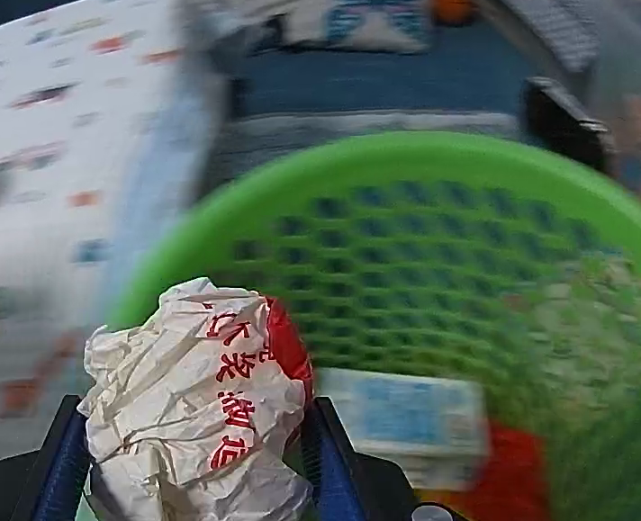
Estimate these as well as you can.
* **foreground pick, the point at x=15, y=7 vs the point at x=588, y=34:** point at x=588, y=34
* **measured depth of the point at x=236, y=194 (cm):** 25.3
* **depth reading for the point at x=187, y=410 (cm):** 9.4
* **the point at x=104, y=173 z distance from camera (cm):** 29.0
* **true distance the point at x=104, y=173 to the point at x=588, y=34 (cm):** 74.1
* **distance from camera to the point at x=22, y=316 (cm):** 22.3
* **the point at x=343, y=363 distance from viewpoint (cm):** 37.0
